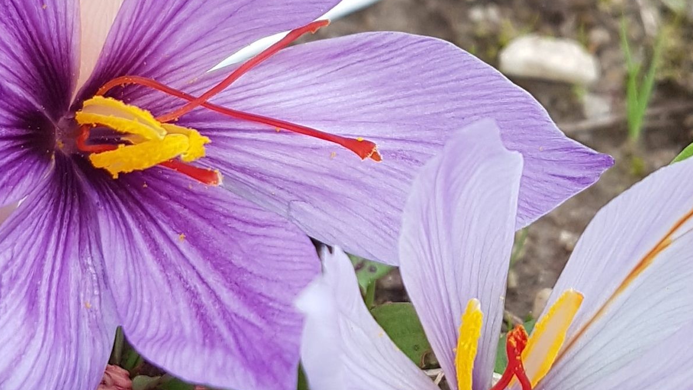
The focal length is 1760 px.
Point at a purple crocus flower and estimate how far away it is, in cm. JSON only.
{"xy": [109, 157], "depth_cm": 15.7}
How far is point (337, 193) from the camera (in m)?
0.162
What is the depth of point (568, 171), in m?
0.162
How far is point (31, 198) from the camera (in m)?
0.159
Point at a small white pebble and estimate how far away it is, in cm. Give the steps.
Position in the image: (548, 61)
Opposite edges: (500, 53), (597, 68)
Size in the image = √((597 − 500)² + (68 − 53)²) = 98 px
True size ≈ 1.3 cm
Depth = focal length × true size / size in the image = 1760 × 1.3 / 98 = 23.3 cm
